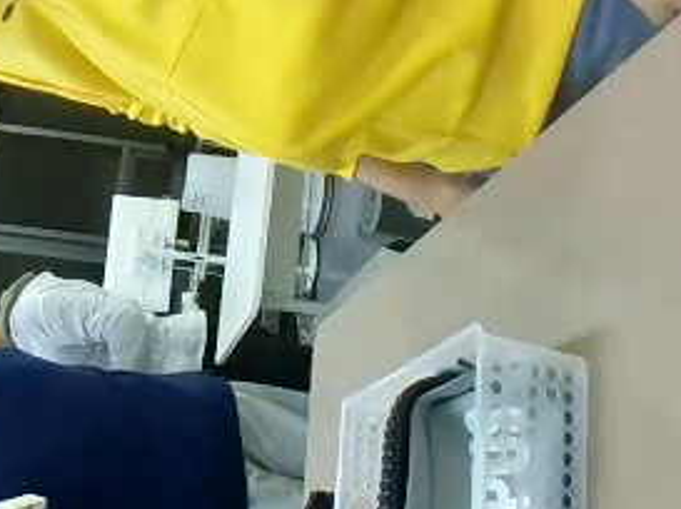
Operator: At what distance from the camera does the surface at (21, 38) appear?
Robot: From where the picture was taken, the surface at (21, 38) is about 68.1 centimetres away.
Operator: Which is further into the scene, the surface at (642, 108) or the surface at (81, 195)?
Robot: Checking the surface at (642, 108) against the surface at (81, 195), the farther from the camera turns out to be the surface at (81, 195).
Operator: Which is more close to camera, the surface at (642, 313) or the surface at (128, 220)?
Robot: Out of the surface at (642, 313) and the surface at (128, 220), closest to the camera is the surface at (642, 313).
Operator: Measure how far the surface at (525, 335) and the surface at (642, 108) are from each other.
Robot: The 3D distance between the surface at (525, 335) and the surface at (642, 108) comes to 18.1 centimetres.
